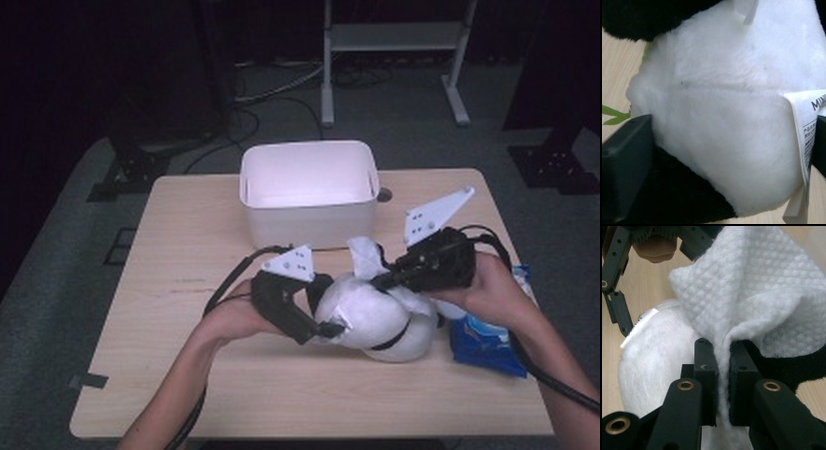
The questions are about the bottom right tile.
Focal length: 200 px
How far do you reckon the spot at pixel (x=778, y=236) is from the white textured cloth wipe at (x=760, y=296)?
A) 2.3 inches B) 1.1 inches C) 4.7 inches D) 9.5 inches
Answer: B
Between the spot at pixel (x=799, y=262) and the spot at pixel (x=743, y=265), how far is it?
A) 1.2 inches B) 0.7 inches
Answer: A
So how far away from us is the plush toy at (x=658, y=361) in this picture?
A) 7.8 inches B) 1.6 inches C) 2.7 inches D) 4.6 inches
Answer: D
